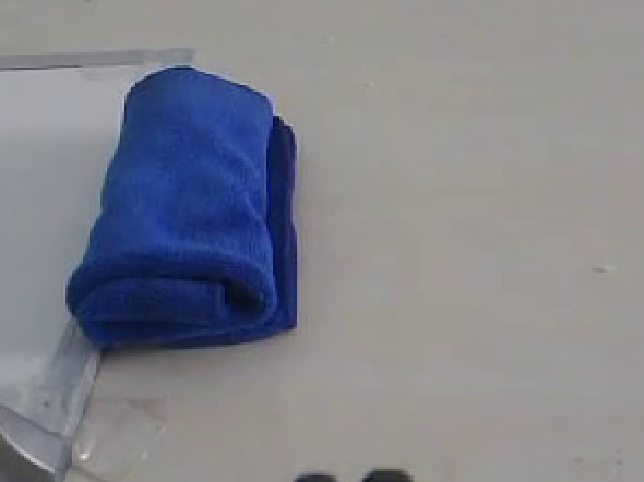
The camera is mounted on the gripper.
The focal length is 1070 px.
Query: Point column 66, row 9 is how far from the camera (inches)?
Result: 27 in
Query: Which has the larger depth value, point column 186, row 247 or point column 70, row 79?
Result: point column 70, row 79
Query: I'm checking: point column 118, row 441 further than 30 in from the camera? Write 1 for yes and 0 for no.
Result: 0
